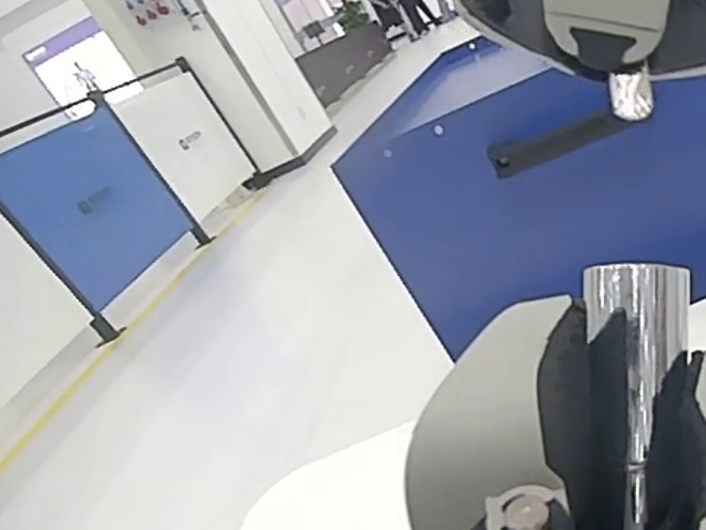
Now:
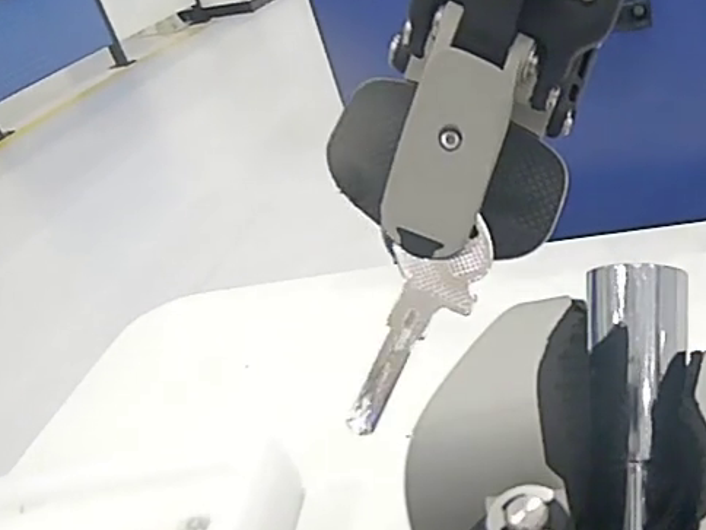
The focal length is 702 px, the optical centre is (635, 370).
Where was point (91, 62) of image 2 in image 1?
[178, 248]
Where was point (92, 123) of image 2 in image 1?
[190, 302]
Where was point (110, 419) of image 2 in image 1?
out of view
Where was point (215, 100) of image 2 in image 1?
[290, 253]
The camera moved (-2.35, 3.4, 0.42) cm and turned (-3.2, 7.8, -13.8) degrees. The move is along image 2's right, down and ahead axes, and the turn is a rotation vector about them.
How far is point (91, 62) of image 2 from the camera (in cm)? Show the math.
Match in image 1: (178, 248)
Lens distortion: too large to triangulate
Depth by eye ~ 433.7 cm
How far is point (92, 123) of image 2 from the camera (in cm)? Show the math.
Match in image 1: (190, 302)
Lens distortion: too large to triangulate
Depth by eye ~ 336.6 cm
